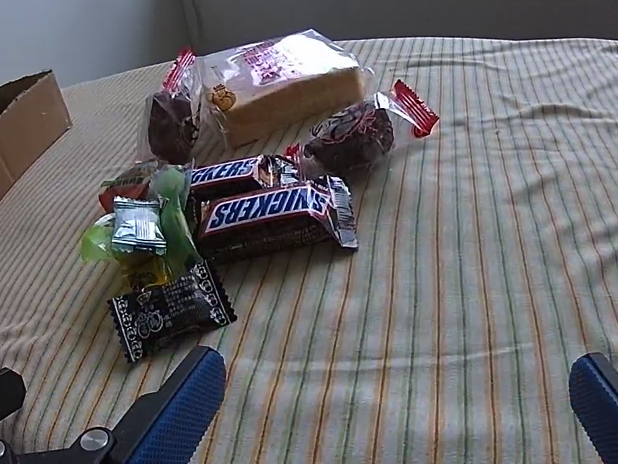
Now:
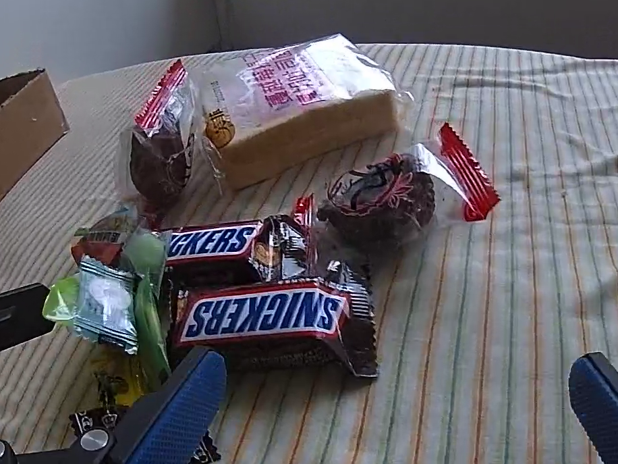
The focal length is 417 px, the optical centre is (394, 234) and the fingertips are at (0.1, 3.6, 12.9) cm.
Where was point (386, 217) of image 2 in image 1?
[357, 142]
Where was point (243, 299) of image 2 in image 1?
[254, 198]
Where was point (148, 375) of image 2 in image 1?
[173, 270]
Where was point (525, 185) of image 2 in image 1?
[466, 128]
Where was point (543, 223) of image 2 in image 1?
[480, 151]
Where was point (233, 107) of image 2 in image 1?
[231, 82]
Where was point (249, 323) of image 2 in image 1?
[260, 212]
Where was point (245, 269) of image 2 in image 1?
[252, 185]
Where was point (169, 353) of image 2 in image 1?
[195, 242]
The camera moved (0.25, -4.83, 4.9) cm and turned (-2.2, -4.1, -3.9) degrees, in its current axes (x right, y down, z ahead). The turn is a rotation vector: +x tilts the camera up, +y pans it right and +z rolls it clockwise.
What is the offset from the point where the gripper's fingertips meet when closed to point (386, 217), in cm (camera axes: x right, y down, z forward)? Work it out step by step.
In image 1: (357, 142)
Lens distortion: small
Corrected for the turn = (357, 142) rotated by (2.2, 4.1, 3.9) degrees = (394, 124)
Shift in y = 124 - 217 = -93 px
Pixels from centre = 124 - 234 = -110 px
Depth = (focal length * move down - pixels from centre * move ahead) / shift = (417 * (-4.83) - (-110) * 4.9) / (-93) = (-2014.11 - (-539)) / (-93) = -1475.11 / (-93) = 15.9 cm
Right of the camera = (x - centre x) * depth / focal length = (386 - 394) * 15.9 / 417 = -0.3 cm
Down from the camera = (y - centre y) * depth / focal length = (217 - 234) * 15.9 / 417 = -0.6 cm
From the fingertips = (right, down, depth) - fingertips = (-0.3, -0.6, 15.9) - (0.1, 3.6, 12.9) = (-0.4, -4.2, 3.0) cm
Between the fingers? no
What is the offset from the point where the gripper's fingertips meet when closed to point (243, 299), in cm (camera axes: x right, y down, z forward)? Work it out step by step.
In image 1: (254, 198)
Lens distortion: small
Corrected for the turn = (254, 198) rotated by (2.2, 4.1, 3.9) degrees = (289, 174)
Shift in y = 174 - 299 = -125 px
Pixels from centre = 174 - 234 = -60 px
Depth = (focal length * move down - pixels from centre * move ahead) / shift = (417 * (-4.83) - (-60) * 4.9) / (-125) = (-2014.11 - (-294)) / (-125) = -1720.11 / (-125) = 13.8 cm
Right of the camera ~ -5.3 cm
Down from the camera ~ 2.3 cm
From the fingertips = (right, down, depth) - fingertips = (-5.3, 2.3, 13.8) - (0.1, 3.6, 12.9) = (-5.4, -1.3, 0.9) cm
Between the fingers? no
